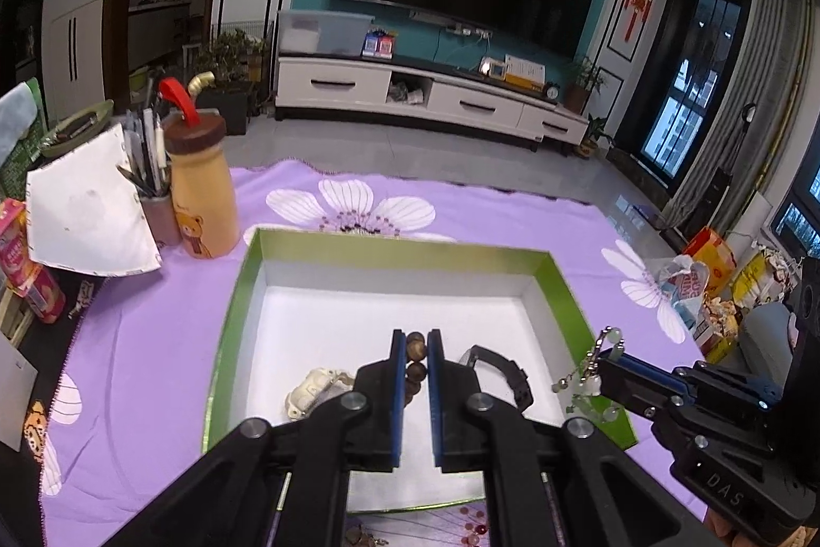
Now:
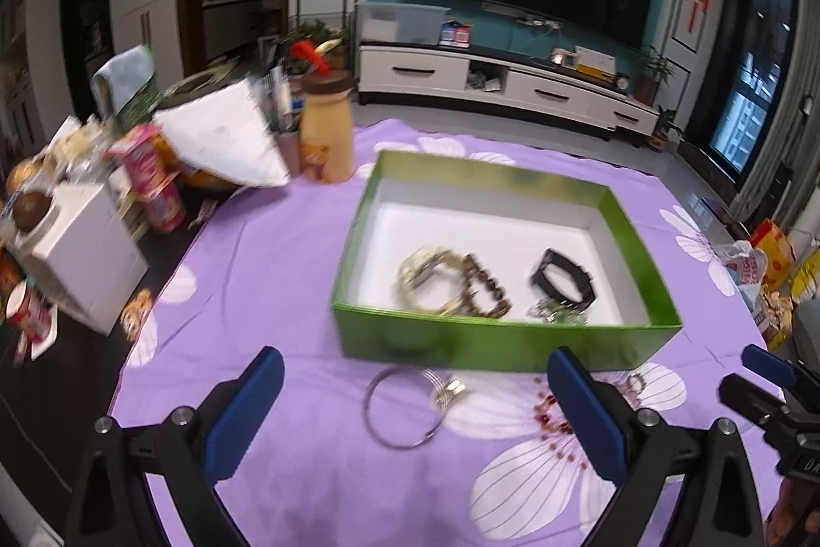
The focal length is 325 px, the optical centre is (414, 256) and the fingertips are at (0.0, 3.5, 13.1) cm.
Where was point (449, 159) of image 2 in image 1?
[346, 231]
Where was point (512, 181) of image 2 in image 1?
[428, 254]
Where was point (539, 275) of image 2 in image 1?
[462, 385]
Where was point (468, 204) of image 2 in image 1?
[372, 284]
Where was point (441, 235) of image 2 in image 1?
[340, 331]
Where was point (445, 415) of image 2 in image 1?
out of view
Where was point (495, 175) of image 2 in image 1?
[406, 250]
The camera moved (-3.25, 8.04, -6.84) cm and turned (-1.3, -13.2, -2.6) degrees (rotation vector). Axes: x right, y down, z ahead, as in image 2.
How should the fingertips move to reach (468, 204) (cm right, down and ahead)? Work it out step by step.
Match in image 1: (372, 284)
Lens distortion: small
With the camera's turn undone = (372, 284) rotated by (1.3, 13.2, 2.6) degrees = (446, 276)
Disparity in y = 276 − 204 = 72 px
Pixels from centre = 276 − 256 = 20 px
Depth = (focal length × move down − pixels from centre × move ahead) ÷ disparity = (325 × 8.04 − 20 × (-6.84)) ÷ 72 = (2613 − (-136.8)) ÷ 72 = 2749.8 ÷ 72 = 38.2 cm
Right of the camera ≈ 6.5 cm
Down from the camera ≈ -6.2 cm
From the fingertips = (right, down, depth) − fingertips = (6.5, -6.2, 38.2) − (0.0, 3.5, 13.1) = (6.5, -9.7, 25.1) cm
Between the fingers? no
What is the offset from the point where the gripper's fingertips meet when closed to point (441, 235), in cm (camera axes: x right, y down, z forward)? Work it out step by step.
Match in image 1: (340, 331)
Lens distortion: small
With the camera's turn undone = (340, 331) rotated by (1.3, 13.2, 2.6) degrees = (413, 320)
Disparity in y = 320 − 235 = 85 px
Pixels from centre = 320 − 256 = 64 px
Depth = (focal length × move down − pixels from centre × move ahead) ÷ disparity = (325 × 8.04 − 64 × (-6.84)) ÷ 85 = (2613 − (-437.76)) ÷ 85 = 3050.76 ÷ 85 = 35.9 cm
Right of the camera = (x − centre x) × depth ÷ focal length = (441 − 414) × 35.9 ÷ 325 = 3.0 cm
Down from the camera = (y − centre y) × depth ÷ focal length = (235 − 256) × 35.9 ÷ 325 = -2.3 cm
From the fingertips = (right, down, depth) − fingertips = (3.0, -2.3, 35.9) − (0.0, 3.5, 13.1) = (3.0, -5.8, 22.8) cm
Between the fingers? no
